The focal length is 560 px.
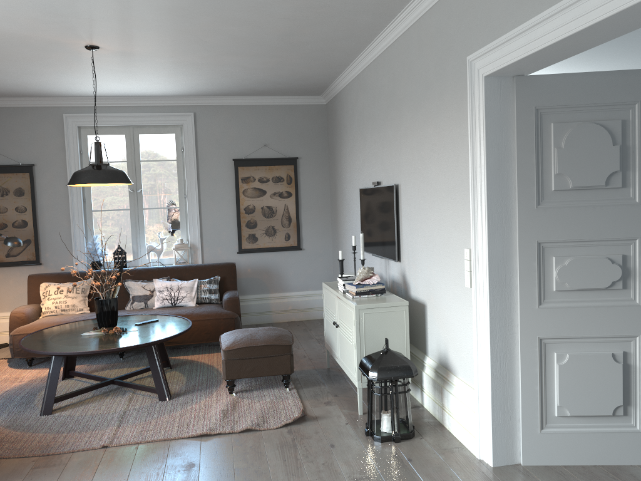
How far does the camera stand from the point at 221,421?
3.71 m

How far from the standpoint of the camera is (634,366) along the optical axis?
292cm

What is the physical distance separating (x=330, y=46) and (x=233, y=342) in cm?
252

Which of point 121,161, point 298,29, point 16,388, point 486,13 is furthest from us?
point 121,161

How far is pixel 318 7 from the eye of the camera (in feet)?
12.0

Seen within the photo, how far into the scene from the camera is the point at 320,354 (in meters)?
5.33

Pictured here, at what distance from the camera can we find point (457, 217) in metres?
3.28

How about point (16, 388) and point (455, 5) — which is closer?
point (455, 5)

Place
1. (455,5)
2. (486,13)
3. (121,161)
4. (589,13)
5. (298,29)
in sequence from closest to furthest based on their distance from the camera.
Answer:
(589,13) → (486,13) → (455,5) → (298,29) → (121,161)

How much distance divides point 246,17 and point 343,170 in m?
2.54

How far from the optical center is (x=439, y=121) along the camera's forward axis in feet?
11.4

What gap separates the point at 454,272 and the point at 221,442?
177 cm

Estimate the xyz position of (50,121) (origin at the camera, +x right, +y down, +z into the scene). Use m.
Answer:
(-3.04, -1.30, 6.26)

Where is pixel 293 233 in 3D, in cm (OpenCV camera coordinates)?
(-33, -4, 680)

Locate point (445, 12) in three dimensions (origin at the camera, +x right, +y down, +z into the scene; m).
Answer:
(0.74, -1.33, 3.30)

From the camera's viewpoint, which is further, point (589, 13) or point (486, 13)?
point (486, 13)

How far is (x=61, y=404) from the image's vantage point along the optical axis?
4.19 m

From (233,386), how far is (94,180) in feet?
6.16

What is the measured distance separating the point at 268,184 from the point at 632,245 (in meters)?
4.49

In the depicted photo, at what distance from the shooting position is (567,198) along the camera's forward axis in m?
2.89

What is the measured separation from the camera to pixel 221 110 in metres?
6.60

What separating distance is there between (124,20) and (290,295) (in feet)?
12.8

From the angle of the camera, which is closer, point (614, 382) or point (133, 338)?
point (614, 382)
